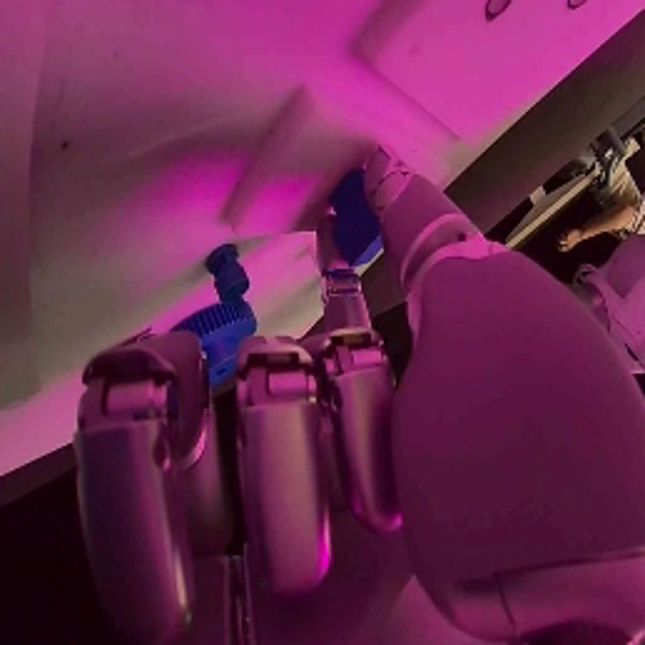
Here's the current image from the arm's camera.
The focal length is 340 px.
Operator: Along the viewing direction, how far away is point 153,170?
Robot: ~0.084 metres
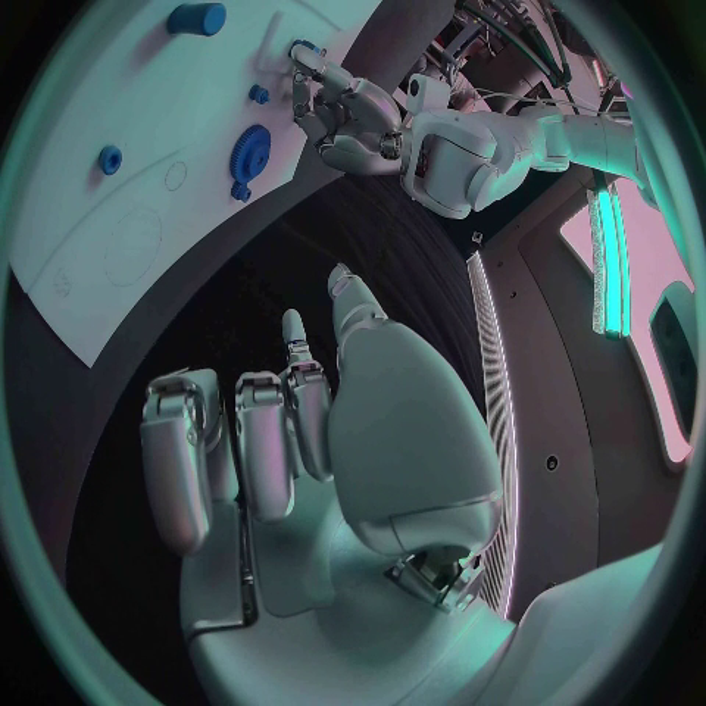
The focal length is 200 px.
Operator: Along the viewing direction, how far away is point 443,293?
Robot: ~1.519 metres
